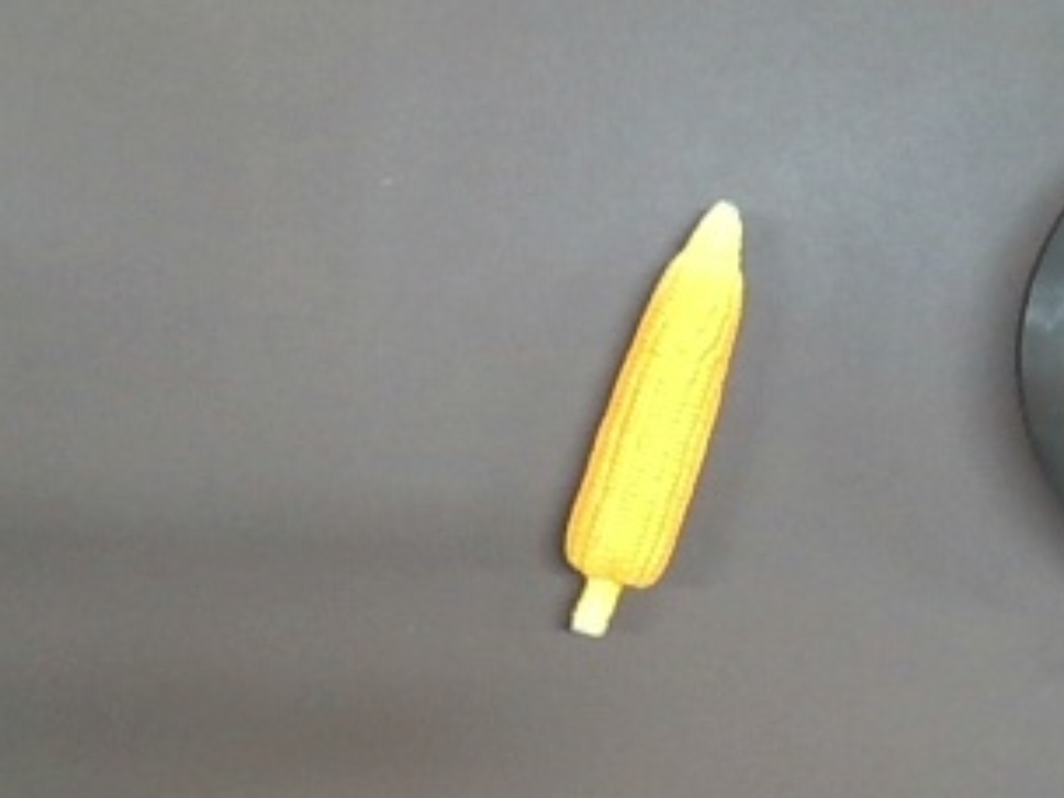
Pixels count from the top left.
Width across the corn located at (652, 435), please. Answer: 4.6 centimetres
